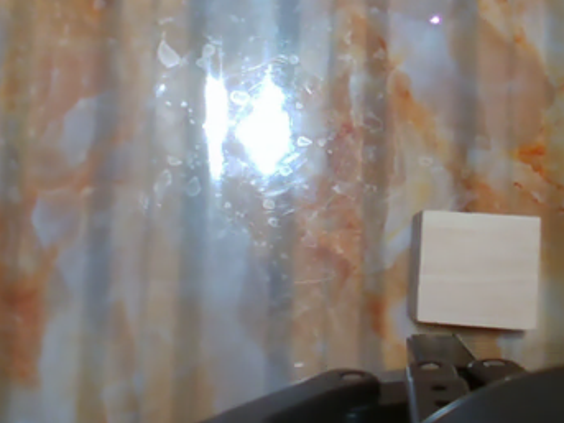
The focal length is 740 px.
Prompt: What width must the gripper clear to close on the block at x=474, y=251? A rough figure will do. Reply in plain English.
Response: Edge to edge, the block at x=474, y=251 spans 5 centimetres.

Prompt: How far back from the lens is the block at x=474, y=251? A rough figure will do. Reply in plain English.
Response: The block at x=474, y=251 sits 32 centimetres from the camera.

